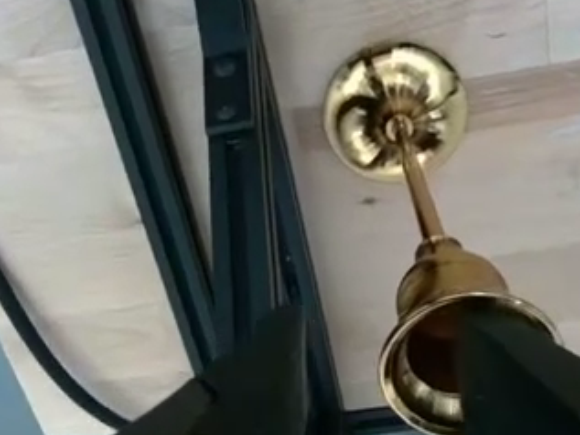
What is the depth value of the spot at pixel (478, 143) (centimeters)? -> 28.9 centimeters
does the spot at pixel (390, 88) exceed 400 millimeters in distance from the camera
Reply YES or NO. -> NO
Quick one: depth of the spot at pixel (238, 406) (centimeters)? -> 6.8 centimeters
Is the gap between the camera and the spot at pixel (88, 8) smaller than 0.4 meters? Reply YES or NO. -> YES
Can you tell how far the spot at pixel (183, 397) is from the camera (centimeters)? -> 7.0 centimeters
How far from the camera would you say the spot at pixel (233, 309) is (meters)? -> 0.210 meters
